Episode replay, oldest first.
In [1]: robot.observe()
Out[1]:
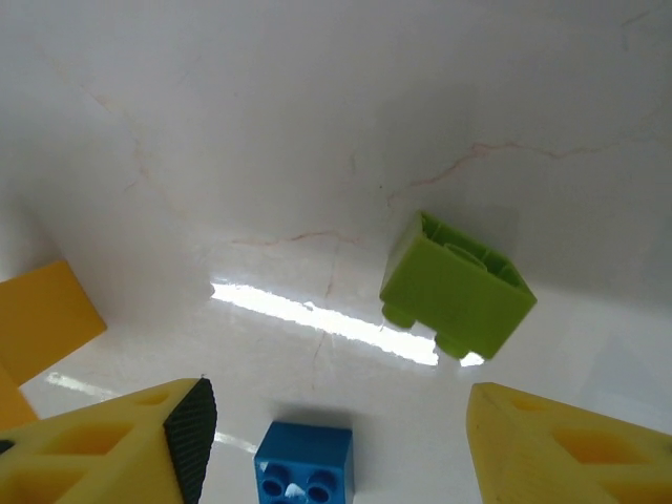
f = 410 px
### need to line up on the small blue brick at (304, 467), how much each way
left 0.4 inches / down 2.1 inches

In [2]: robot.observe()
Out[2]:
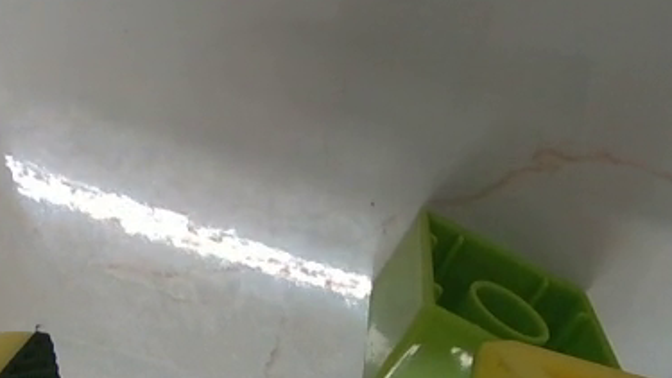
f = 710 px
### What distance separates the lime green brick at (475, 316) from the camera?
approximately 4.0 inches

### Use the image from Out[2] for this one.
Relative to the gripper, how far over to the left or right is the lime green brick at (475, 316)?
right 1.2 inches

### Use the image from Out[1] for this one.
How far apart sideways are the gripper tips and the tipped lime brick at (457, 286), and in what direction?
right 1.1 inches

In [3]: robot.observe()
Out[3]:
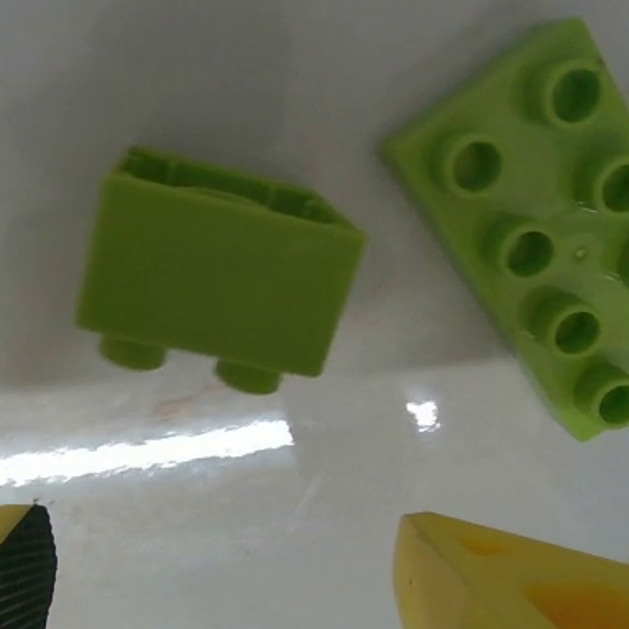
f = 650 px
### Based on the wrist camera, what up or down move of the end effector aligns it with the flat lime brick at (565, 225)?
up 1.6 inches

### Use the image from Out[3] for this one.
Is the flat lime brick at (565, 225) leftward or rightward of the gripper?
right

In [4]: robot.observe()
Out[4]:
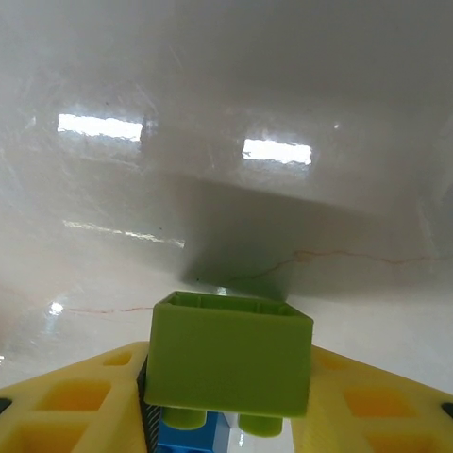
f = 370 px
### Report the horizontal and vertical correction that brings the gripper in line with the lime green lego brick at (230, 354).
right 0.0 inches / up 0.7 inches

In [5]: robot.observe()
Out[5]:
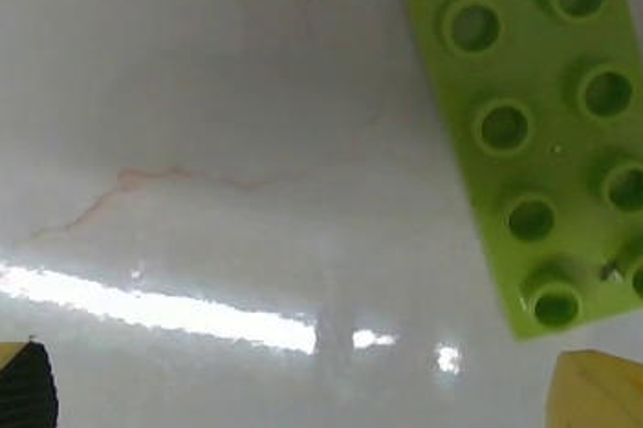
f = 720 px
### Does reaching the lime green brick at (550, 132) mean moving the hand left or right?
right

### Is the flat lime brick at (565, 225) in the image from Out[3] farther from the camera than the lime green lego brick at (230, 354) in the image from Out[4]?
yes

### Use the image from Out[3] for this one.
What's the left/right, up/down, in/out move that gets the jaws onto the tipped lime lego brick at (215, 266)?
left 0.1 inches / up 1.7 inches / forward 0.0 inches

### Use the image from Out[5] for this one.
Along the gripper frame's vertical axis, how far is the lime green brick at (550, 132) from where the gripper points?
up 0.8 inches

